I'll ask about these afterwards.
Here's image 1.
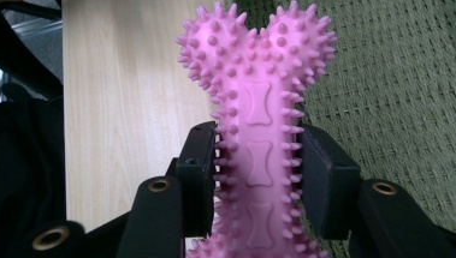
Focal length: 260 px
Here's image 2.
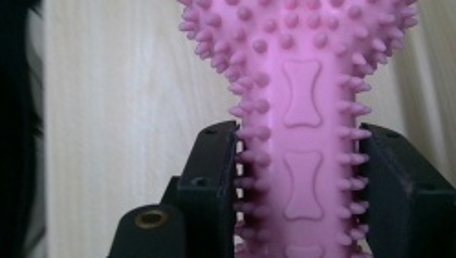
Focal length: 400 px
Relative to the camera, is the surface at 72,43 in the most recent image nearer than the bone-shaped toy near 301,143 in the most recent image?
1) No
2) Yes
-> 1
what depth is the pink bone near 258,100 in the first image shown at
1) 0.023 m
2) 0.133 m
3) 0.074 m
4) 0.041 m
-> 3
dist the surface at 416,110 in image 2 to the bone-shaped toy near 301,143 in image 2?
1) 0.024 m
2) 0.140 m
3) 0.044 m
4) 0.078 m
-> 2
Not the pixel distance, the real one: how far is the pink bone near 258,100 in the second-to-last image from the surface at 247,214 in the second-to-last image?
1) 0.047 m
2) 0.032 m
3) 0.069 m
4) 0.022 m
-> 2
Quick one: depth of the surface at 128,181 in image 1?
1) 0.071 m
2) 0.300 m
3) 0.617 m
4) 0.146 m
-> 2
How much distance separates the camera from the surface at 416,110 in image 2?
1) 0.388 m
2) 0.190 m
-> 2
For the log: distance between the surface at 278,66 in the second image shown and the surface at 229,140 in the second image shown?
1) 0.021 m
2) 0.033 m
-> 1
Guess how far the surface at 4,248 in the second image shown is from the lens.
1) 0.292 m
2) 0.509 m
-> 1
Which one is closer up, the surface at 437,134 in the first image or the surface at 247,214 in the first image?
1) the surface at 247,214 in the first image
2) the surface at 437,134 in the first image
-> 1
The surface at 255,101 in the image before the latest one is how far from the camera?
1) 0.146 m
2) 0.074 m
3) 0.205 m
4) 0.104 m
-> 2
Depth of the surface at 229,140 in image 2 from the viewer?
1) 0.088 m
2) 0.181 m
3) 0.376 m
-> 1
